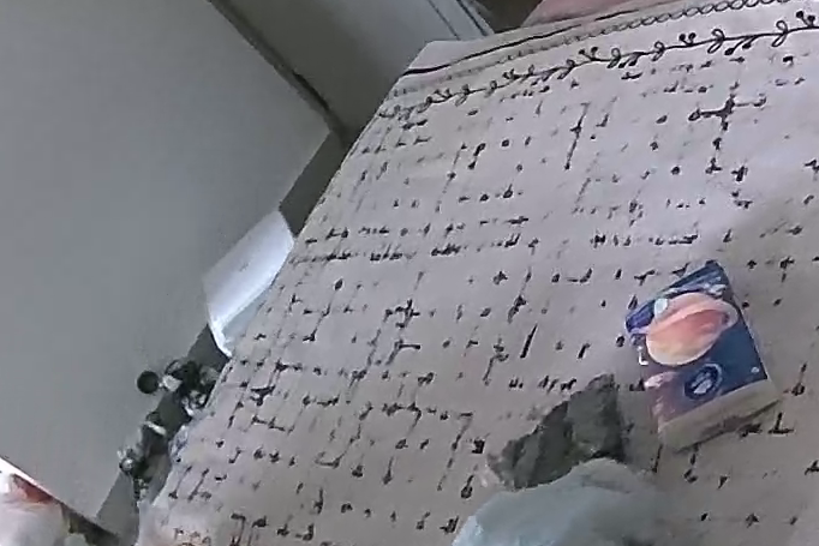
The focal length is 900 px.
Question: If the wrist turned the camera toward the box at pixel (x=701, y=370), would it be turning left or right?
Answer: right

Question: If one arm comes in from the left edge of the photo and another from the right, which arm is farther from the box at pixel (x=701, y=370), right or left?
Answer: left

